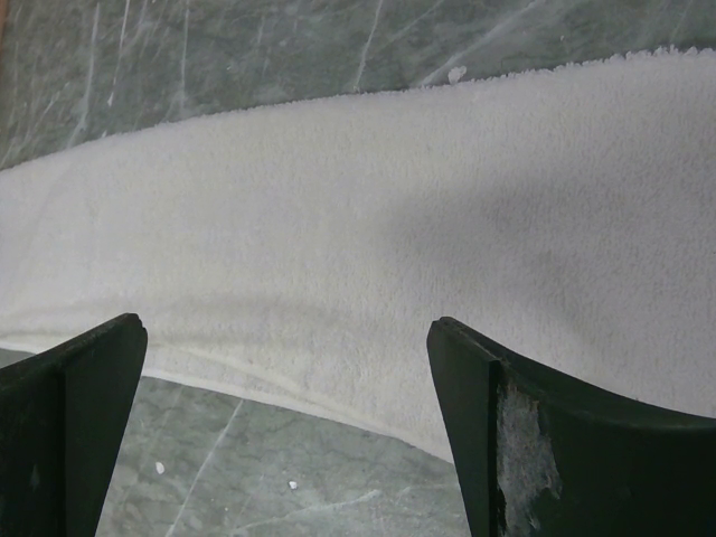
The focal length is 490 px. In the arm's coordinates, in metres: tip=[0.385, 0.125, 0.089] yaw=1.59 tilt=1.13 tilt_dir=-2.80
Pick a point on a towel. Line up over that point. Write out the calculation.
Towel: pixel (534, 204)
Going straight down, the gripper lands at: (393, 332)
Offset right in the image: about 0.061 m
Offset up in the image: about 0.049 m
Image right, in the arm's axes = (cos(yaw), sin(yaw)) = (cos(1.59), sin(1.59)) = (-0.019, 1.000)
Image up, in the arm's axes = (-sin(yaw), cos(yaw)) = (-1.000, -0.019)
Move = offset right * image right + offset up * image up = 0.061 * (-0.019, 1.000) + 0.049 * (-1.000, -0.019) = (-0.050, 0.060) m
Goal = tip + move = (0.385, 0.125) + (-0.050, 0.060) = (0.335, 0.185) m
Distance to move = sqrt((-0.050)^2 + 0.060^2) = 0.078 m
Lined up before the move (within 0.02 m)? 0.078 >= 0.02, so no
